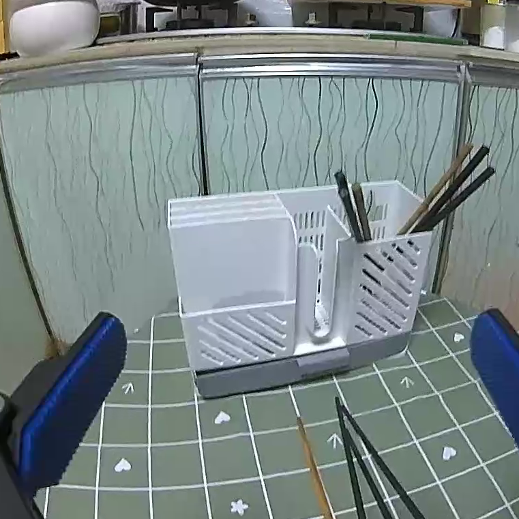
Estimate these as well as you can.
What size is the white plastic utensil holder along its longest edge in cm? around 23.7 cm
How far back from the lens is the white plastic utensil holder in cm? around 37.1 cm
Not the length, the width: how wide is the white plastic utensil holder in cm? around 16.6 cm
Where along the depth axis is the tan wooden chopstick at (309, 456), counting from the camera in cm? around 32.3 cm
